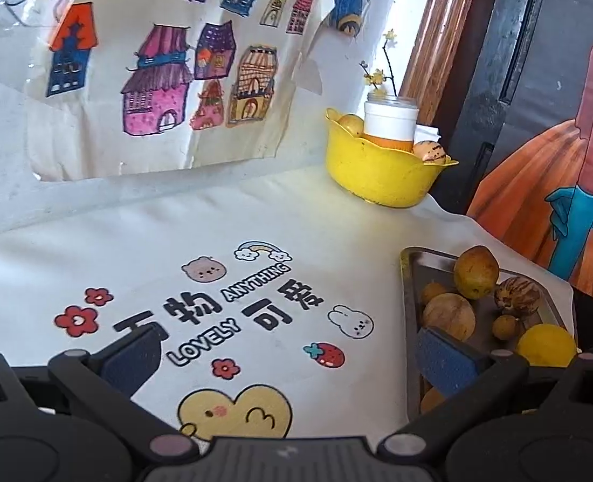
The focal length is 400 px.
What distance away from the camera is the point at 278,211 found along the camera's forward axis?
1.576 feet

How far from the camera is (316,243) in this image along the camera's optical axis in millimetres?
432

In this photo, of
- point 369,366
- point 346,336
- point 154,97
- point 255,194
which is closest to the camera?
point 369,366

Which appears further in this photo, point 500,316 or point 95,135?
point 500,316

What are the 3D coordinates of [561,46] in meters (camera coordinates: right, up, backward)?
(0.571, 0.411, -0.640)

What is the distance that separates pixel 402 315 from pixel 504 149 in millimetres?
621

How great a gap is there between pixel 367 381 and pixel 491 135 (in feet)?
2.37

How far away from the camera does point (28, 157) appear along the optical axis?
0.26 metres

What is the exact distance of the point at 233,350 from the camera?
26.2 cm

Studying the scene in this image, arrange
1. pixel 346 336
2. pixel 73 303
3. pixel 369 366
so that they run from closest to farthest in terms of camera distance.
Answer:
pixel 73 303
pixel 369 366
pixel 346 336

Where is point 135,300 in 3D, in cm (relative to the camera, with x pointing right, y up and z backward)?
(-11.8, -4.4, -27.4)

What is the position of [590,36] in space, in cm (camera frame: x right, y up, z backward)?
(63.4, 43.0, -59.7)

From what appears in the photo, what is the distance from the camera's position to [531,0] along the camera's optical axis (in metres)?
0.64

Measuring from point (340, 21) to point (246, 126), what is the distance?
23.2cm

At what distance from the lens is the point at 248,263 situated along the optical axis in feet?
1.19

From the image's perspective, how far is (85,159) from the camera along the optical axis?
1.002 ft

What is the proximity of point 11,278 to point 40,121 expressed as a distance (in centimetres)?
12.8

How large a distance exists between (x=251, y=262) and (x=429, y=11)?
1.775 feet

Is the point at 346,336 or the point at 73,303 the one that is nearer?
the point at 73,303

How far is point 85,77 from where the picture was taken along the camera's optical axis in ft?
0.92

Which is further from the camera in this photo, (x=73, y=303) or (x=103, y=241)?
(x=103, y=241)

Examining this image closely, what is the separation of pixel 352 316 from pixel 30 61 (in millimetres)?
339

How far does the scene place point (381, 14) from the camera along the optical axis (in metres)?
0.60
